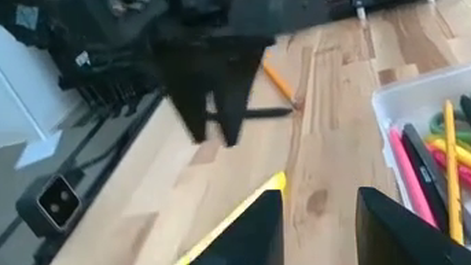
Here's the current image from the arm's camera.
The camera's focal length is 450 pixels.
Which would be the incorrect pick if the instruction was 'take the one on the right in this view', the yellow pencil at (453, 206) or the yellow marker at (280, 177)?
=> The yellow marker.
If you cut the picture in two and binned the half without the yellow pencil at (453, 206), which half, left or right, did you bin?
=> Left.
